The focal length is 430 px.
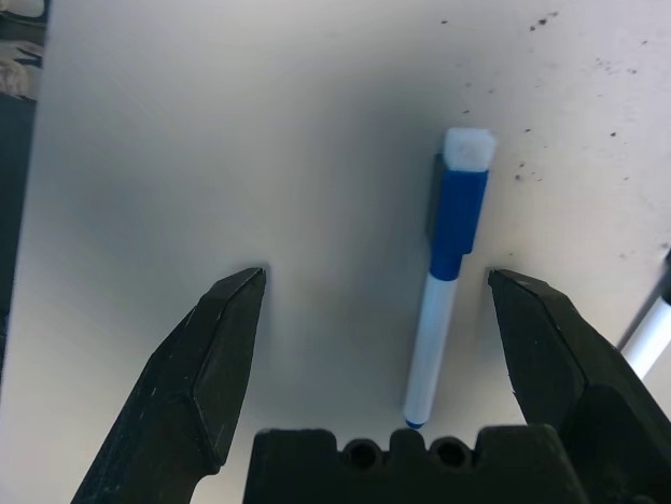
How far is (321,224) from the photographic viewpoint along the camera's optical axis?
0.387 feet

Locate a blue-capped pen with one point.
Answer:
(442, 287)

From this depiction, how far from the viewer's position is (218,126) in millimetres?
104

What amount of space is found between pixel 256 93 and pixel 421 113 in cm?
3.9

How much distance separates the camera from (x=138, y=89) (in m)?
0.100

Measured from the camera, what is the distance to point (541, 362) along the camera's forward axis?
0.303 ft

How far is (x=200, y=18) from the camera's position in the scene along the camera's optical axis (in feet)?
0.300

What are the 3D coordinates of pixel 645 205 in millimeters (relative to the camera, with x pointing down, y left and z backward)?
(-12, -82, -112)

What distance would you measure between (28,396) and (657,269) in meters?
0.223

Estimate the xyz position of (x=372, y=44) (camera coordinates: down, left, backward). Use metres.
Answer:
(-0.046, -0.008, -0.093)

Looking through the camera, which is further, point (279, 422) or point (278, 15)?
point (279, 422)

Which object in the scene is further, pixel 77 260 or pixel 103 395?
pixel 103 395

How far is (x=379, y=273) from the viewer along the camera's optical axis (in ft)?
0.414

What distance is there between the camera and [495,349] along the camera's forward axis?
14.1cm

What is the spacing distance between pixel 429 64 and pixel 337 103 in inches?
0.88

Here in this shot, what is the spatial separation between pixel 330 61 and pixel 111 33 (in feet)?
0.162

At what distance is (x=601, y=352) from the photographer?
0.082 metres
